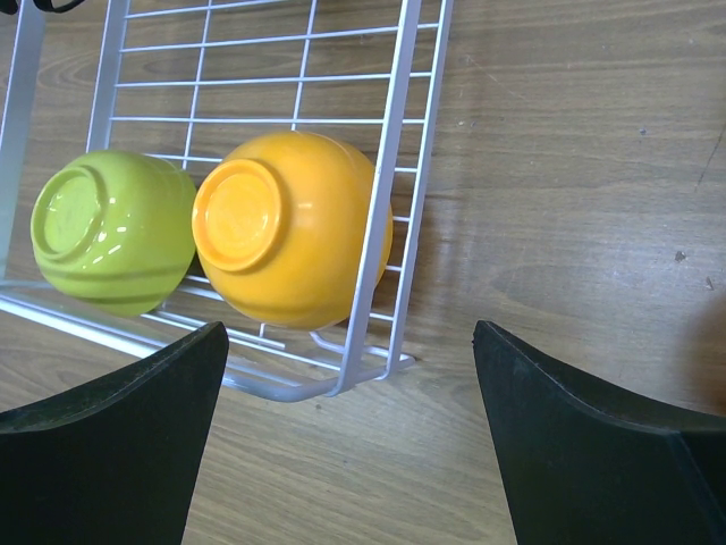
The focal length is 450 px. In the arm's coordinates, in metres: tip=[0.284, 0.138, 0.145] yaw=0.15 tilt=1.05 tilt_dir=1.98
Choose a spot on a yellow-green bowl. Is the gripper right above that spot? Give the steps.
Yellow-green bowl: pixel (111, 216)
Going straight down, the gripper lands at: (444, 331)
Gap right in the picture ≈ -0.161 m
Gap up in the picture ≈ 0.066 m
Picture right, in the arm's axes = (cos(yaw), sin(yaw)) = (cos(0.15), sin(0.15)) = (0.989, 0.149)
Picture up, in the arm's axes = (-sin(yaw), cos(yaw)) = (-0.149, 0.989)
Move = gap right × picture right + gap up × picture up = -0.161 × (0.989, 0.149) + 0.066 × (-0.149, 0.989) = (-0.169, 0.041) m
Target = tip + move = (0.284, 0.138) + (-0.169, 0.041) = (0.115, 0.179) m
Length of the move = √((-0.169)² + 0.041²) = 0.174 m
Lined up (within 0.02 m)? 0.174 ≥ 0.02, so no
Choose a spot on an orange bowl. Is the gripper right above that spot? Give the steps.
Orange bowl: pixel (280, 210)
Going straight down, the gripper lands at: (444, 331)
Gap right in the picture ≈ -0.045 m
Gap up in the picture ≈ 0.053 m
Picture right, in the arm's axes = (cos(yaw), sin(yaw)) = (cos(0.15), sin(0.15)) = (0.989, 0.149)
Picture up, in the arm's axes = (-sin(yaw), cos(yaw)) = (-0.149, 0.989)
Move = gap right × picture right + gap up × picture up = -0.045 × (0.989, 0.149) + 0.053 × (-0.149, 0.989) = (-0.052, 0.046) m
Target = tip + move = (0.284, 0.138) + (-0.052, 0.046) = (0.232, 0.184) m
Length of the move = √((-0.052)² + 0.046²) = 0.069 m
Lined up (within 0.02 m)? 0.069 ≥ 0.02, so no
